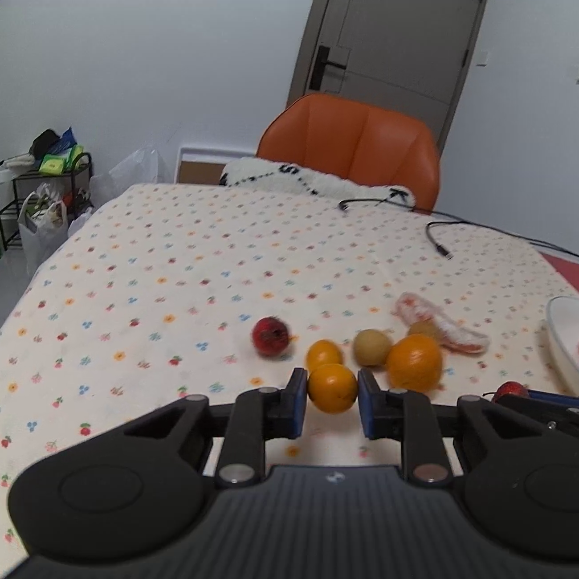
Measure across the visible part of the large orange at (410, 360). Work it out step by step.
Actual span ≈ 3.4 cm
Endpoints: (387, 357), (442, 366)
Apparent span = sqrt((442 - 387)^2 + (366 - 357)^2) = 56 px
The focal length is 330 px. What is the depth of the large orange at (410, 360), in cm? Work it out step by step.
Distance from the camera = focal length * actual span / apparent span = 330 * 3.4 / 56 = 20.0 cm
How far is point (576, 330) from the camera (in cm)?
30.8
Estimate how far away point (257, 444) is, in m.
0.072
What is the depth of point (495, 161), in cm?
126.8
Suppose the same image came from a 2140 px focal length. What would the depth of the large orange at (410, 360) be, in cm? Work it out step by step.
Distance from the camera = focal length * actual span / apparent span = 2140 * 3.4 / 56 = 129.9 cm
